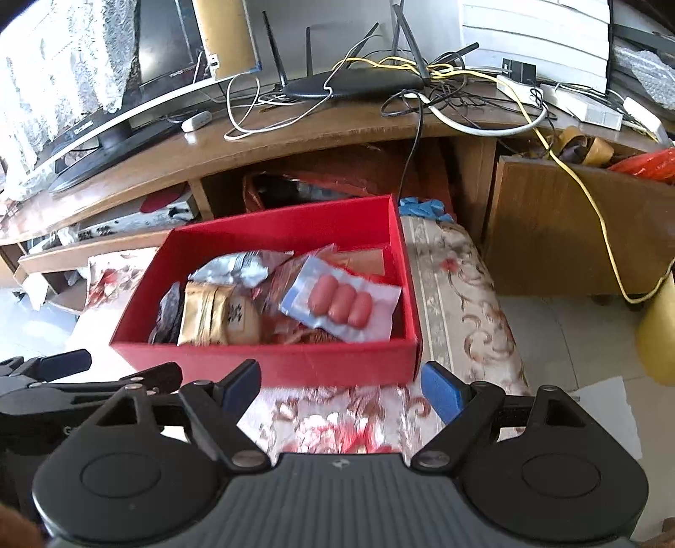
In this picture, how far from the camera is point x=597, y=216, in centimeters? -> 31.0 cm
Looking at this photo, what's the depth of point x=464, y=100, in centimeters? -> 37.4 cm
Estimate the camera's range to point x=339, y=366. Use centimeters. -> 22.9 cm
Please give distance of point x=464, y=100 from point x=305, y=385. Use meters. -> 0.436 m
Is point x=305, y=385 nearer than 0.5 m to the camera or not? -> yes
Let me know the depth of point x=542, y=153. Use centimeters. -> 30.3 cm
